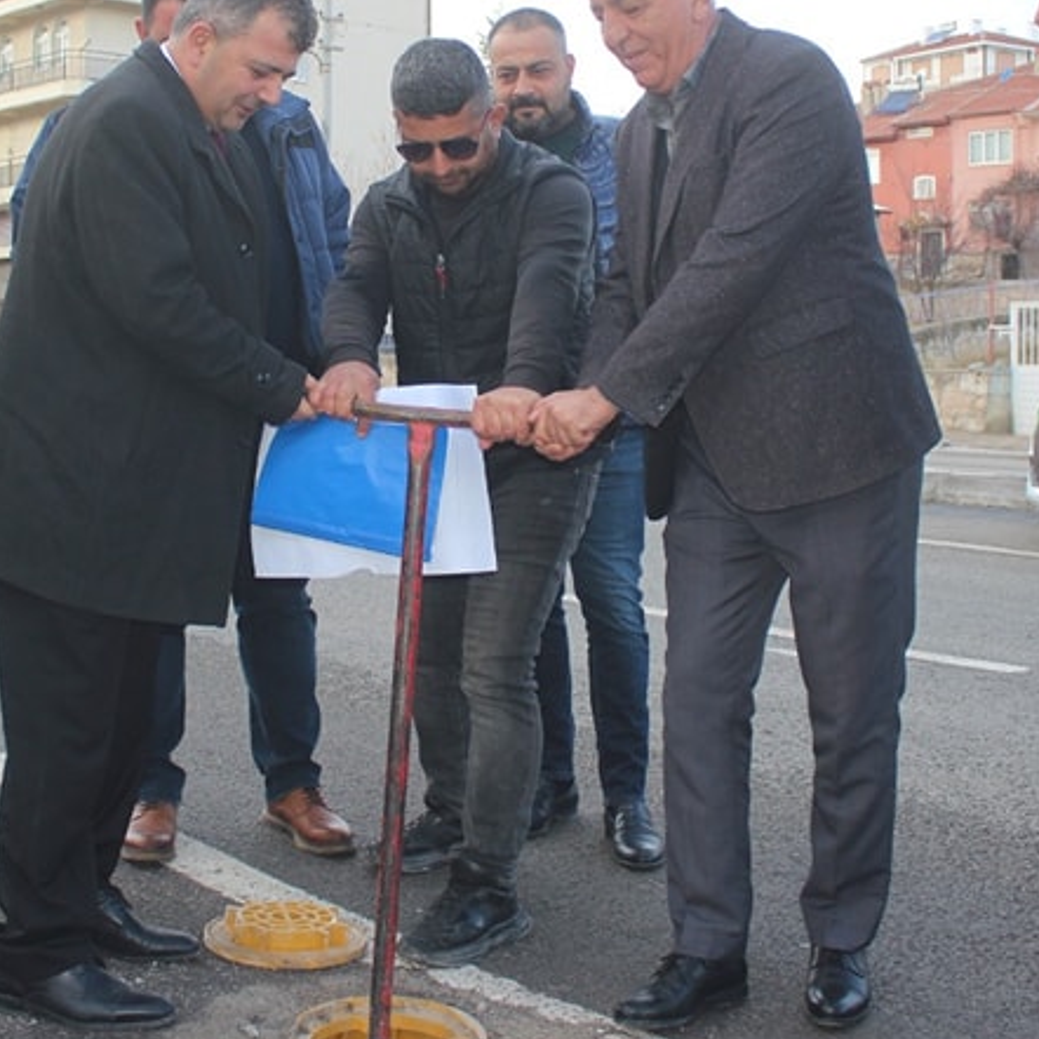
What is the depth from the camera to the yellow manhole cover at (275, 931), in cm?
379.5
